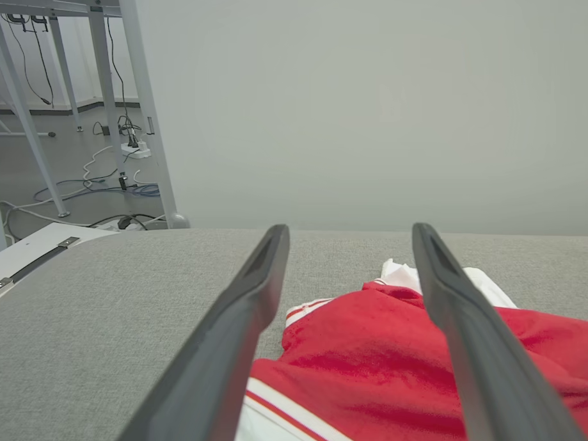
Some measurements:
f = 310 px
Q1. distance from camera to the garment near (370, 358) in meters? Format: JSON
A1. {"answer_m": 0.212}

Q2. From the camera's point of view, is point (581, 71) more than 0.2 m away? Format: JSON
A2. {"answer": true}

Q3. Looking at this photo, would you say point (372, 301) is nearer to the camera than point (581, 50)? Format: JSON
A3. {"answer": true}

Q4. What distance is point (410, 412) from the camera at in meters? Format: JSON
A4. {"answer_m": 0.190}

Q5. Which object, point (486, 352) or point (105, 297), has more distance to the camera? Format: JSON
A5. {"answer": "point (105, 297)"}

